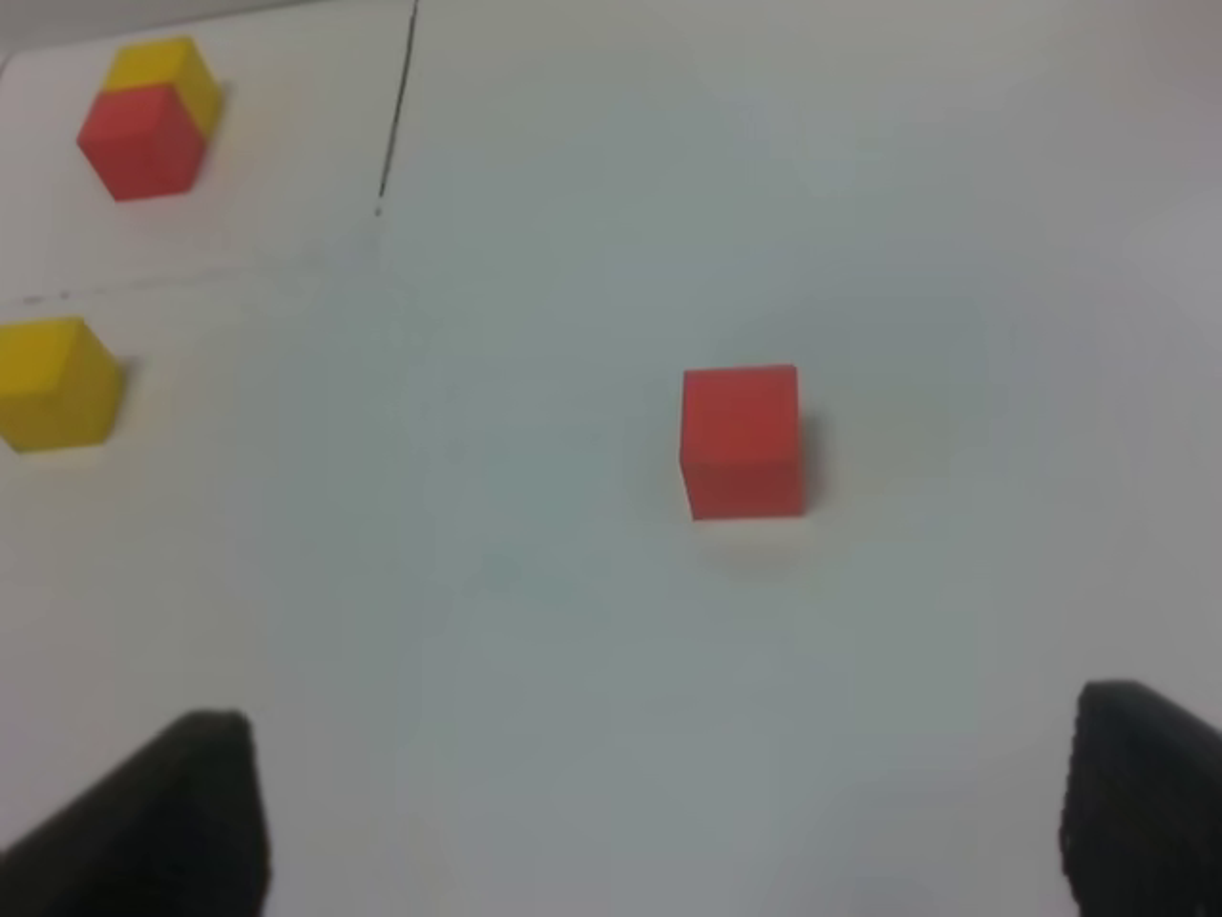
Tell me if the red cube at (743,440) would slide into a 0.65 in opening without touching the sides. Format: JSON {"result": false}
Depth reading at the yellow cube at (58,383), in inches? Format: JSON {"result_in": 18.6}
